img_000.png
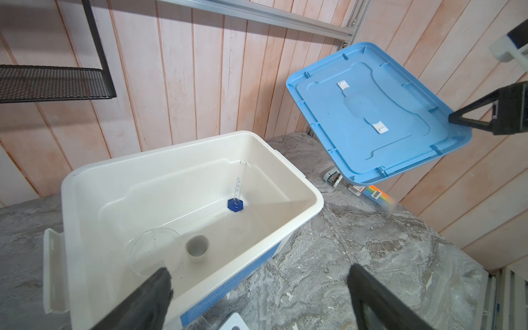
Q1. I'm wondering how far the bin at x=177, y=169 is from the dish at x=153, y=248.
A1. About 156 mm.

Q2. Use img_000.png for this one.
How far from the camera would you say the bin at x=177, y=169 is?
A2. Maybe 357 mm.

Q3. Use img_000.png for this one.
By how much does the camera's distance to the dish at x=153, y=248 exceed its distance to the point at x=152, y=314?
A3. The dish at x=153, y=248 sits 288 mm further back.

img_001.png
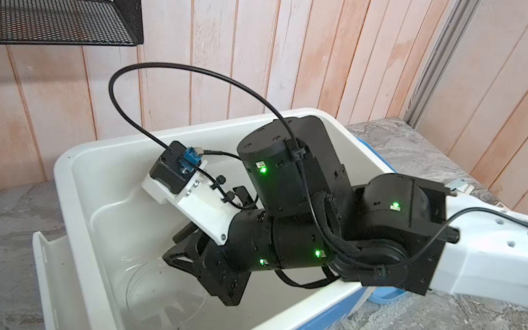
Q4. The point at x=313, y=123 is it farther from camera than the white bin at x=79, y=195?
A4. No.

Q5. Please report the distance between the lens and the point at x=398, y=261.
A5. Close to 227 mm.

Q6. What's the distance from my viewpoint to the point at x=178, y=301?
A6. 411 mm.

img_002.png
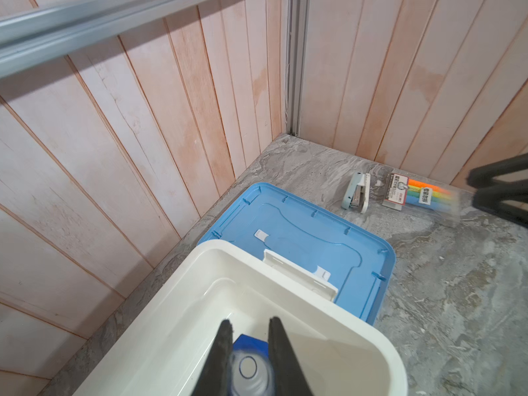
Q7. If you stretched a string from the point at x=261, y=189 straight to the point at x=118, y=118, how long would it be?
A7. My estimate is 332 mm.

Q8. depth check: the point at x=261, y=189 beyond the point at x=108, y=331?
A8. Yes.

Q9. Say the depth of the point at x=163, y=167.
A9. About 388 mm.

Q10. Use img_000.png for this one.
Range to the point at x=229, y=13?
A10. 390 mm or so.

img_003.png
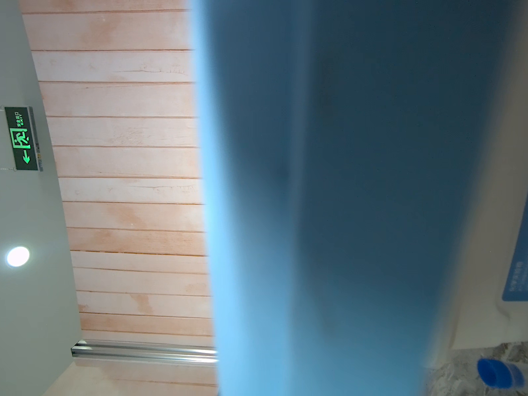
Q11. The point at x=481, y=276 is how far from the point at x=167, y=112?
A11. roughly 637 mm

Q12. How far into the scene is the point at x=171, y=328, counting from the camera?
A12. Somewhere near 677 mm.

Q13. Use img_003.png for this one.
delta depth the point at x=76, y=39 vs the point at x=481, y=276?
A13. Roughly 397 mm farther from the camera.

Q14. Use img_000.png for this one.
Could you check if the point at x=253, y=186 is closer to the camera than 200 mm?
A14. No.

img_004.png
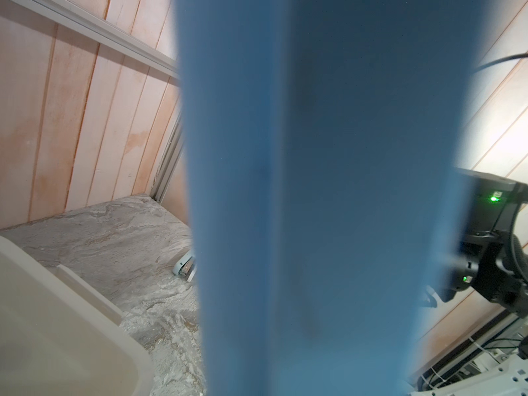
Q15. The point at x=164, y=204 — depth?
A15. Its depth is about 788 mm.

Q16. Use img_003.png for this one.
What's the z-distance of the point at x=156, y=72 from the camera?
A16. Close to 558 mm.

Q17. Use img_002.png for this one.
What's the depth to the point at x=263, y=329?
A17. I'd estimate 356 mm.

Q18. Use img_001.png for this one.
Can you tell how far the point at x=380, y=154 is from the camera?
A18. It's about 735 mm away.

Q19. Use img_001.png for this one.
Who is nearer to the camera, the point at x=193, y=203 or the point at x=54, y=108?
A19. The point at x=193, y=203 is nearer.

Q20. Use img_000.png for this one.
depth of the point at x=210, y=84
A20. The depth is 495 mm.

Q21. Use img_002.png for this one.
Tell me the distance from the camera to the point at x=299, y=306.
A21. Depth: 241 mm.

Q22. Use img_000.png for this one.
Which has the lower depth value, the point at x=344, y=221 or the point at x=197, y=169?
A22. Pretty sure it's the point at x=197, y=169.

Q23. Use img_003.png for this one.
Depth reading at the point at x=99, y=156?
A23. It's about 615 mm away.

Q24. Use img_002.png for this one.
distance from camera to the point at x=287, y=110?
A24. Approximately 698 mm.

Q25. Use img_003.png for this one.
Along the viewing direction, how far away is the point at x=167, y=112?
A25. I'd say 575 mm.

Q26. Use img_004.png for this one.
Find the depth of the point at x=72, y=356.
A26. I'd say 216 mm.

